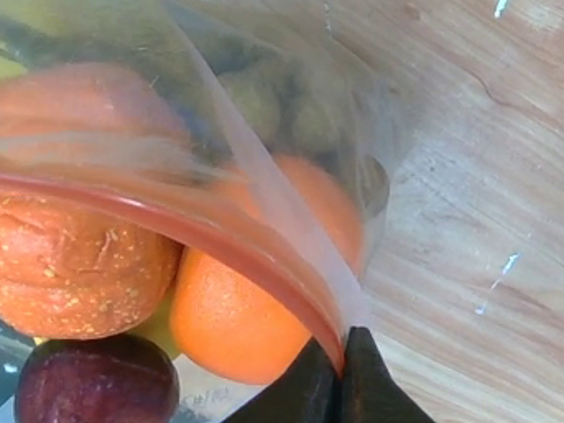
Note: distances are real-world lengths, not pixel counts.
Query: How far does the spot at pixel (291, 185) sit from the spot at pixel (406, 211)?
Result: 6.1 inches.
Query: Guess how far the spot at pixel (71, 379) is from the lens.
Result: 7.8 inches.
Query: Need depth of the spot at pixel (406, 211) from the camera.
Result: 13.7 inches.
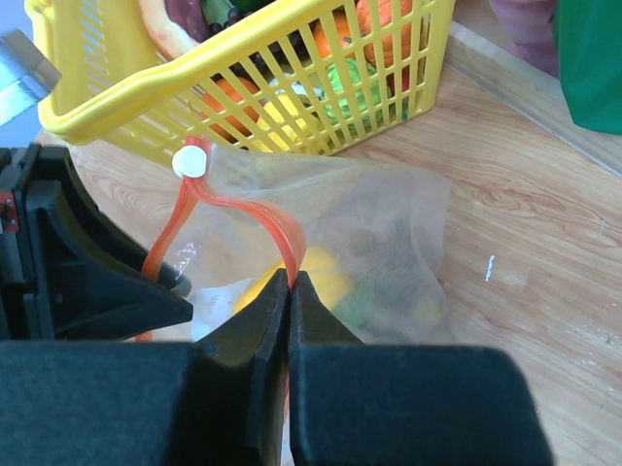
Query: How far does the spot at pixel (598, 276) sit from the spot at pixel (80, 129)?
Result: 17.0 inches.
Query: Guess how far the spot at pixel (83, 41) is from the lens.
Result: 12.5 inches.
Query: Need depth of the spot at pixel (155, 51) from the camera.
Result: 17.0 inches.
